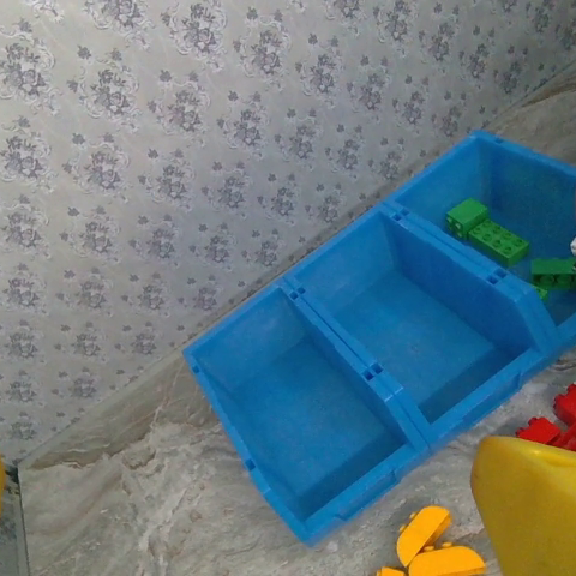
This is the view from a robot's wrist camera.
Prompt: If the camera were level and pointing due north, would the green lego seen at <495, 240> be toward the east or west?
Response: east

Prompt: Someone sharing the camera's viewpoint is told to glance toward the green lego seen at <495, 240>. With 12 o'clock straight ahead, should they glance nearer 3 o'clock or 9 o'clock?
Response: 3 o'clock

Prompt: If the items were listed from top to bottom as they appear in the image, would the green lego seen at <495, 240> come before the orange-yellow studded plastic brick seen at <429, 522>?
Response: yes

